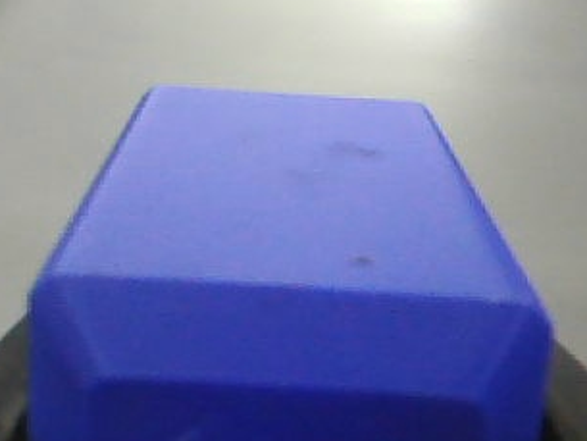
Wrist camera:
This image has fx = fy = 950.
Query: The surface at column 432, row 232: less than 200 mm from camera? Answer yes or no.
Result: Yes
Query: The surface at column 586, row 436: less than 200 mm from camera? Answer yes or no.
Result: Yes
Query: The surface at column 278, row 60: less than 4400 mm from camera? Answer yes or no.
Result: Yes
Query: The surface at column 435, row 368: less than 43 mm from camera? Answer yes or no.
Result: No
Query: The surface at column 131, row 395: less than 200 mm from camera? Answer yes or no.
Result: Yes
Query: The surface at column 330, row 205: less than 70 mm from camera? Answer yes or no.
Result: No
Query: how far away is the surface at column 231, row 201 from the camera in this shot
Tell me briefly.
Result: It's 105 mm away.
Query: What's the length of the vector from the surface at column 278, row 60 to the surface at column 131, row 395? Tell me briefly.
Result: roughly 1976 mm
